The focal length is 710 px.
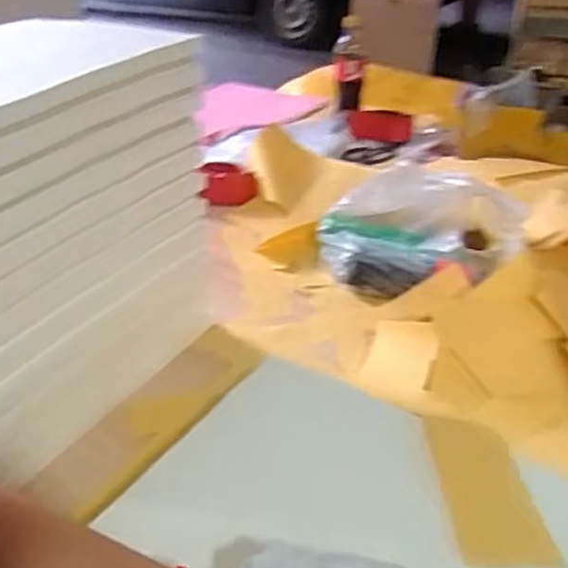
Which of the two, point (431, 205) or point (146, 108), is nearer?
point (146, 108)

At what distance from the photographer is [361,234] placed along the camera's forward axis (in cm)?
102.2

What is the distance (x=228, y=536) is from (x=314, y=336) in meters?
0.381

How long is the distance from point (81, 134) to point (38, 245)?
0.357 feet

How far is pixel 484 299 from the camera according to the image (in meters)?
0.844

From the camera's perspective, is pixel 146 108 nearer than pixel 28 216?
No

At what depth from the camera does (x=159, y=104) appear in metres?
0.719

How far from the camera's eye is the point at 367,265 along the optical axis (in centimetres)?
95.6

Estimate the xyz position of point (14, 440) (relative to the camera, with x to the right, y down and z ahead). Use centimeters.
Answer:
(-25.2, 14.2, 67.4)

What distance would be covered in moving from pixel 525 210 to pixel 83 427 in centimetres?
59.7

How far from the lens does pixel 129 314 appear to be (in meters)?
0.781

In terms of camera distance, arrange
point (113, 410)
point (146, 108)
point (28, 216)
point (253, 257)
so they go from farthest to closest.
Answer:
1. point (253, 257)
2. point (113, 410)
3. point (146, 108)
4. point (28, 216)

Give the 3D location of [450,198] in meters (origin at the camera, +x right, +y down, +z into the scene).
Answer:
(0.216, -0.117, 0.947)

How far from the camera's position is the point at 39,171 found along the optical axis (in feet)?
1.986

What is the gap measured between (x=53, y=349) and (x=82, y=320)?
40 mm

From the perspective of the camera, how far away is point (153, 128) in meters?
0.726

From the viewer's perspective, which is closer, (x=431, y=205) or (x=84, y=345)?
(x=84, y=345)

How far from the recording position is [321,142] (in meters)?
1.398

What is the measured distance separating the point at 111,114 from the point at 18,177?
0.117 m

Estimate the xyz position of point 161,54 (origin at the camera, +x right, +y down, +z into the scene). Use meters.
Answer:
(-0.123, -0.231, 0.683)

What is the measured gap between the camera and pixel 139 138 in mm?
712

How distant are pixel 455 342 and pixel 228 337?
0.917ft

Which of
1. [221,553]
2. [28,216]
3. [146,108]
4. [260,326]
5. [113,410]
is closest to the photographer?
[221,553]
